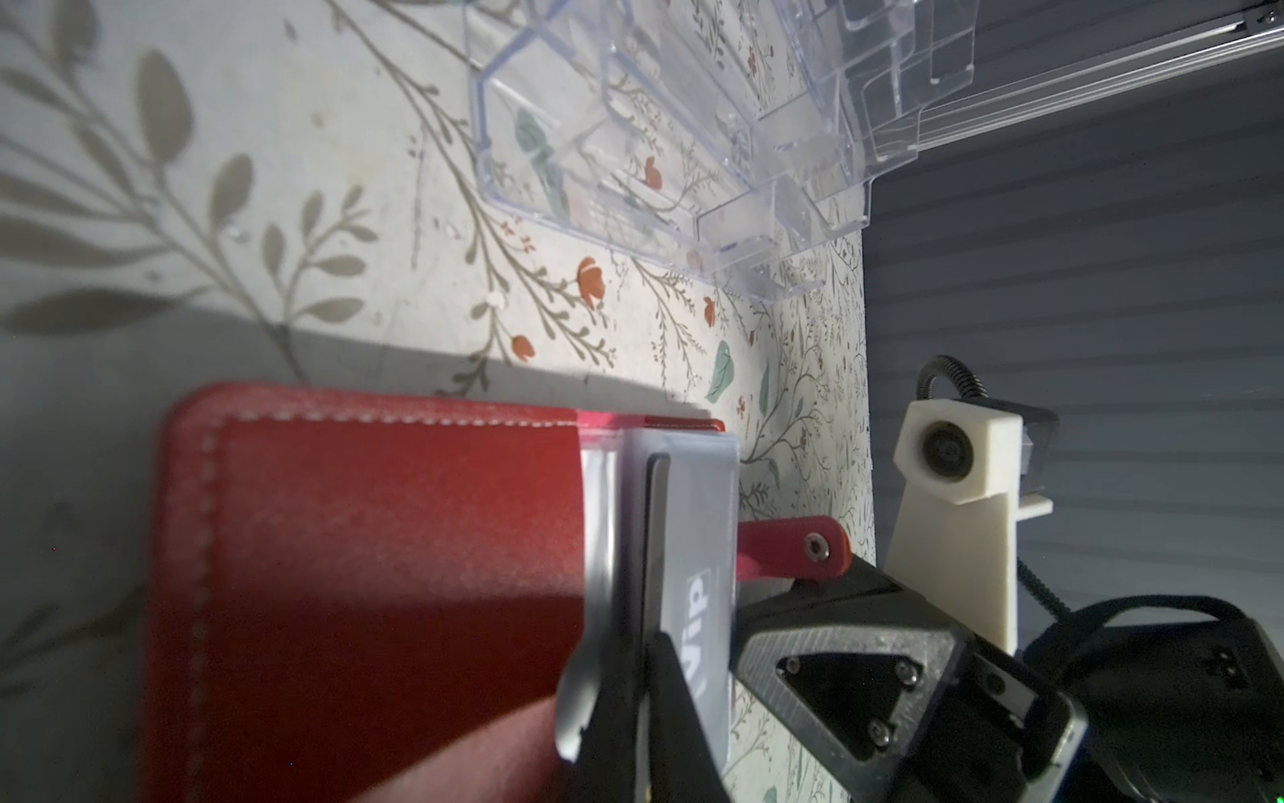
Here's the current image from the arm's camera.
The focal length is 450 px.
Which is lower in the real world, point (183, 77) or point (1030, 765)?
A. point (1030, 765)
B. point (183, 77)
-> B. point (183, 77)
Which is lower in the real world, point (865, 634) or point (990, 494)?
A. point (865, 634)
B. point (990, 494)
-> A. point (865, 634)
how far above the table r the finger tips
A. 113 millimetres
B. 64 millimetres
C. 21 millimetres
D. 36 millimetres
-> C. 21 millimetres
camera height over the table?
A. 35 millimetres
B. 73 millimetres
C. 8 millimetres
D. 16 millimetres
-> B. 73 millimetres
